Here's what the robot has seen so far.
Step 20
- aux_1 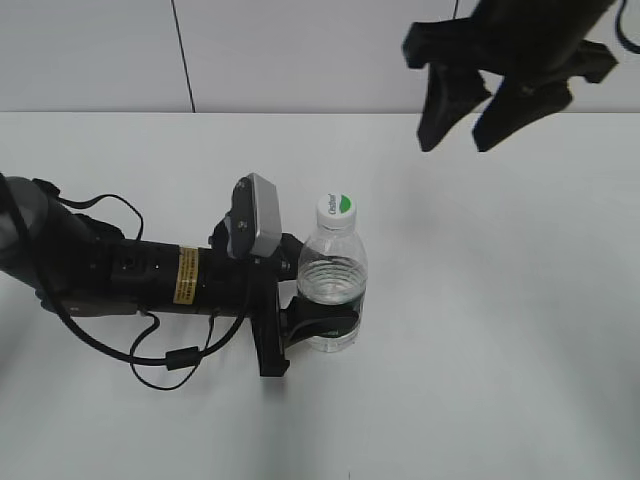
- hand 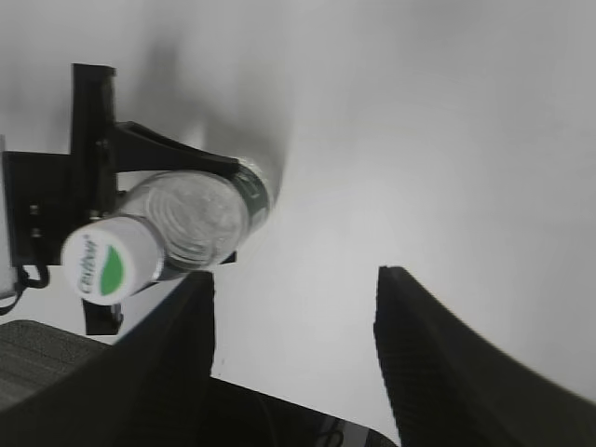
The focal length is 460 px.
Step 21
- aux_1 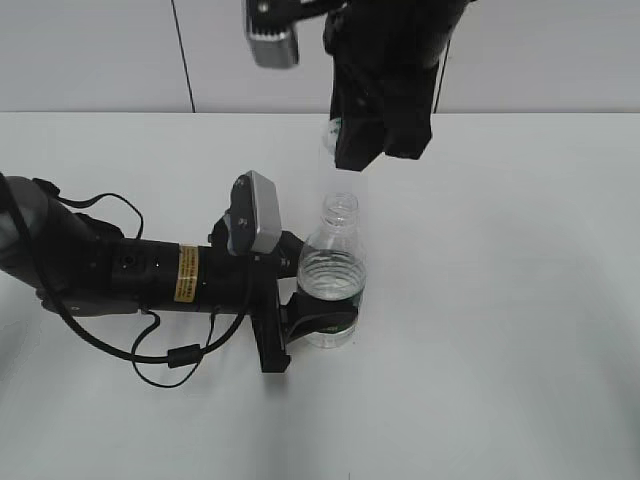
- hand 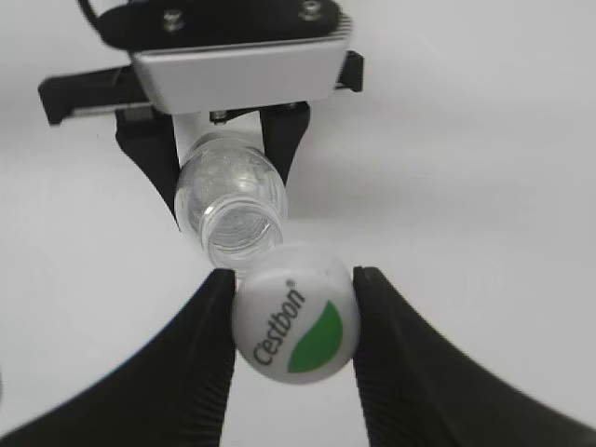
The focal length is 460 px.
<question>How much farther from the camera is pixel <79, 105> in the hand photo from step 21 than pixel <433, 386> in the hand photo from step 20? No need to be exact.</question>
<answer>13 centimetres</answer>
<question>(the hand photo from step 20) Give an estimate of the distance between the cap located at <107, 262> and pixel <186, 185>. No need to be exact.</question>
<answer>Approximately 7 centimetres</answer>
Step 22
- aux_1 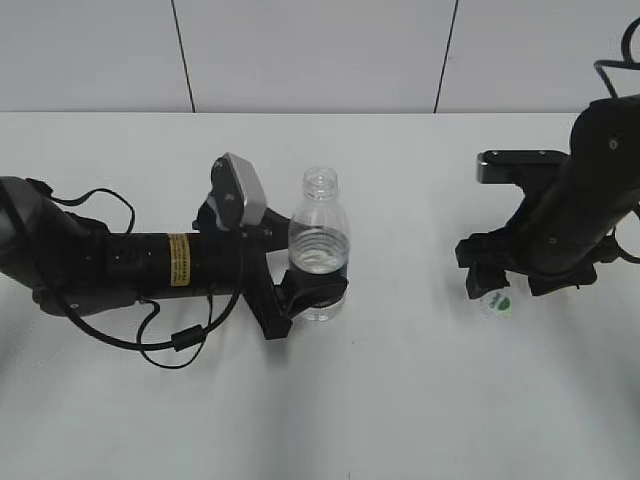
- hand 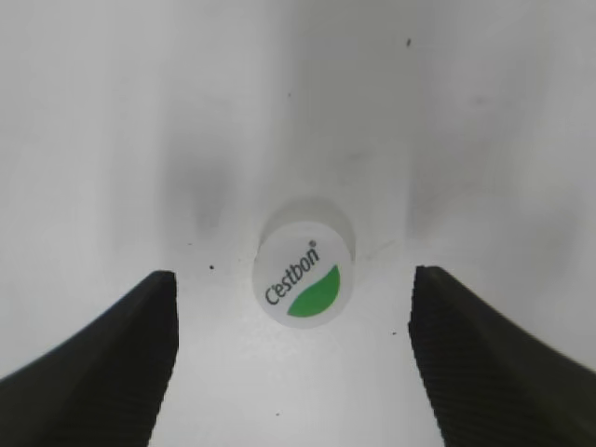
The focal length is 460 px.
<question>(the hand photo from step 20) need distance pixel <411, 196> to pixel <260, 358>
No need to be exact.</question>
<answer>Approximately 17 centimetres</answer>
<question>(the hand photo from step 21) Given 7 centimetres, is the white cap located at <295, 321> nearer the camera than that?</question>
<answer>Nope</answer>
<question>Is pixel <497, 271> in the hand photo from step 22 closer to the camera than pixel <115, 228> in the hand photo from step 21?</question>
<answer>Yep</answer>
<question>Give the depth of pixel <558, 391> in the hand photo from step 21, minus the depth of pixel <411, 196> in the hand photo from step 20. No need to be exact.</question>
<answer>10 centimetres</answer>
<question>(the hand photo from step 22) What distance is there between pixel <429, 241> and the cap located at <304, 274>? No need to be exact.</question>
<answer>Approximately 4 centimetres</answer>
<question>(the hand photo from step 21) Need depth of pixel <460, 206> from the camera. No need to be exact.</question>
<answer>Approximately 37 centimetres</answer>
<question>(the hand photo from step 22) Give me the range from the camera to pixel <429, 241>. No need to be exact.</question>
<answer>Approximately 14 centimetres</answer>
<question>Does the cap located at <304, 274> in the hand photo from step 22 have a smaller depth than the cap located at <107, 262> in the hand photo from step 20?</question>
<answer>Yep</answer>
